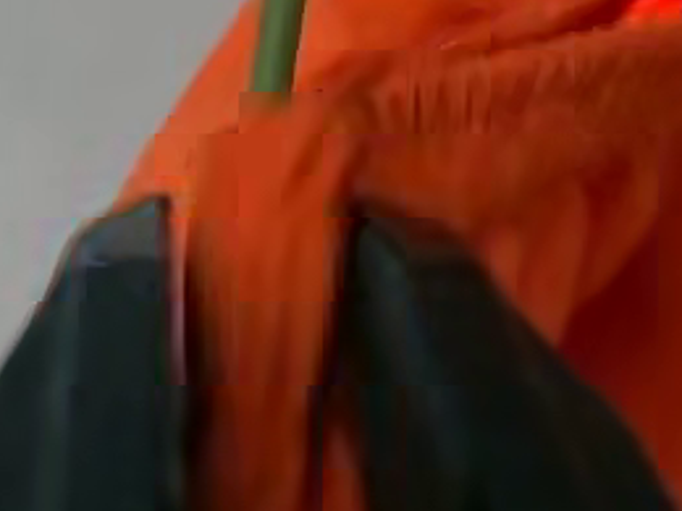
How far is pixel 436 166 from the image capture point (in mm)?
105

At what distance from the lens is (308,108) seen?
8.4cm

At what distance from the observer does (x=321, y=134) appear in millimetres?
83

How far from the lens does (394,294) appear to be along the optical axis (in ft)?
0.245

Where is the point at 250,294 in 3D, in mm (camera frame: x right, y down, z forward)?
(-7, 3, 79)

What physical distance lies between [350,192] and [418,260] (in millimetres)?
11

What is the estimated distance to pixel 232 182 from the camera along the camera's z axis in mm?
82

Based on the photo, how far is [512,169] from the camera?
111 mm

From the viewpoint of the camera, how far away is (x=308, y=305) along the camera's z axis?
3.12 inches

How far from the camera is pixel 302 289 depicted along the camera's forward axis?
79mm

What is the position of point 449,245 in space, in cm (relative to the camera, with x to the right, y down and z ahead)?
(0.8, -0.1, 8.0)

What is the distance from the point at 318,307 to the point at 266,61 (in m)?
0.026

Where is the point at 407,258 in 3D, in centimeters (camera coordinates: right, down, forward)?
(0.5, 0.0, 7.7)

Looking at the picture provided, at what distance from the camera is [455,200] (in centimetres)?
10.7
